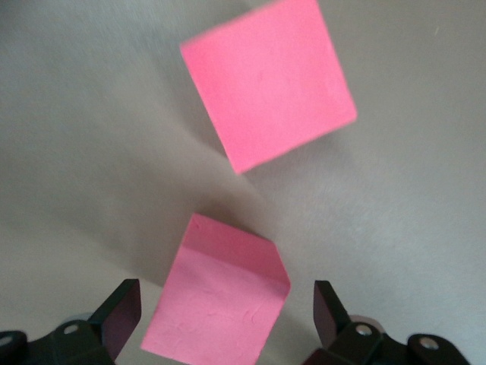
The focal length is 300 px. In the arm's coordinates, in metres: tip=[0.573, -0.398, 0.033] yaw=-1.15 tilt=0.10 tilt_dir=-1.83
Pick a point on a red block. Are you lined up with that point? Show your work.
Red block: at (221, 305)
Where the gripper would land: (226, 297)
Offset right in the image ~ -0.003 m
Offset up in the image ~ 0.006 m, after correcting for the viewing angle (in raw pixels, the point is below the landing spot)
Image right, in the arm's axes = (cos(yaw), sin(yaw)) = (cos(-1.15), sin(-1.15)) = (0.408, -0.913)
Image up, in the arm's axes = (-sin(yaw), cos(yaw)) = (0.913, 0.408)
Move = offset right * image right + offset up * image up = -0.003 * (0.408, -0.913) + 0.006 * (0.913, 0.408) = (0.004, 0.005) m
New position = tip + move = (0.573, -0.398) + (0.004, 0.005) = (0.577, -0.393) m
Length of the move = sqrt(0.004**2 + 0.005**2) = 0.006 m
Lined up (within 0.02 m)? 0.006 < 0.02, so yes
